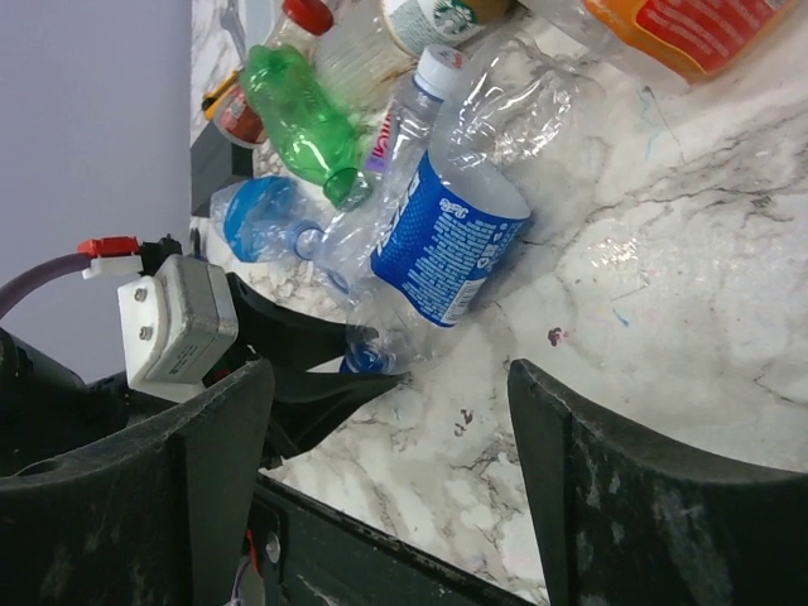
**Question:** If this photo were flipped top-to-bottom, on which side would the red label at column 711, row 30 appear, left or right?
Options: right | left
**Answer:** right

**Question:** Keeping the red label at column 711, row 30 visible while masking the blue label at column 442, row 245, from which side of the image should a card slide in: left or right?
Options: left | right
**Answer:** left

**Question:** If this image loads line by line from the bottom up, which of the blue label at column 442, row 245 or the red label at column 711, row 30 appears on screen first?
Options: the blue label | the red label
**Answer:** the blue label

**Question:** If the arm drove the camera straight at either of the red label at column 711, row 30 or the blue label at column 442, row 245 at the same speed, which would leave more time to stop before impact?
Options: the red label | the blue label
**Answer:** the blue label

